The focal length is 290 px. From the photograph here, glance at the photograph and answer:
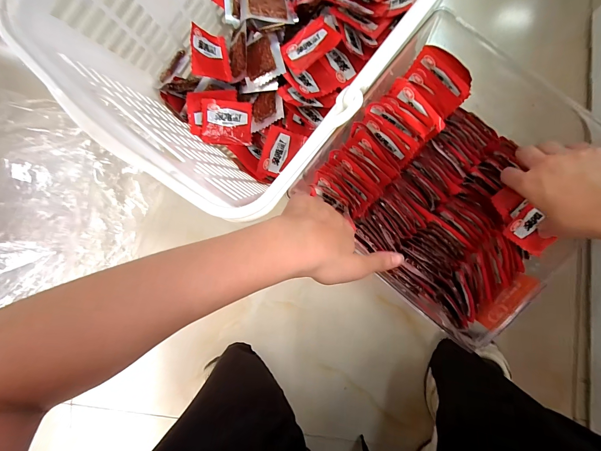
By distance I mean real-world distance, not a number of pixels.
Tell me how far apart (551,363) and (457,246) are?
0.22 meters

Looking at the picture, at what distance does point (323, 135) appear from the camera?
22.4cm

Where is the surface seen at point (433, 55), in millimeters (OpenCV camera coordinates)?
(149, -190, 326)

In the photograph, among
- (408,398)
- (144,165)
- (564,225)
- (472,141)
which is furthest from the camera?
(408,398)

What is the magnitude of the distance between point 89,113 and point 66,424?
0.56 meters

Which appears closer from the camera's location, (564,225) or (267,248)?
(267,248)

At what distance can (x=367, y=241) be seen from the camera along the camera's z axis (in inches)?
15.29

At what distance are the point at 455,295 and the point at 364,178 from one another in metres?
0.20

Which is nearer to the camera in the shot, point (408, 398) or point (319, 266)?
point (319, 266)

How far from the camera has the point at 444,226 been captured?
0.38 metres

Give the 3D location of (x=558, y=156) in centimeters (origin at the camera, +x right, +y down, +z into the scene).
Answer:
(25.2, -6.7, 28.5)

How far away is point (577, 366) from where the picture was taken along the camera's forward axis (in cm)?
40.7

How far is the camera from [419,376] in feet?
1.44

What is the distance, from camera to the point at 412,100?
0.34m

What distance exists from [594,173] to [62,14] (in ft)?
1.70

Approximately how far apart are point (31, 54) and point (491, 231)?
509 mm

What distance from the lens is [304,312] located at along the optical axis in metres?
0.47

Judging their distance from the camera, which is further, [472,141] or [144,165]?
[472,141]

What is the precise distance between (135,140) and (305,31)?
0.889 ft

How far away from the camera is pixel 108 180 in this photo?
467 mm

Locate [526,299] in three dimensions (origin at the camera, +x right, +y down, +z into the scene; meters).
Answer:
(0.257, 0.085, 0.332)

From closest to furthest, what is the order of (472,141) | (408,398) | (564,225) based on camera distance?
(564,225) < (472,141) < (408,398)

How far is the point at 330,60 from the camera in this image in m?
0.38
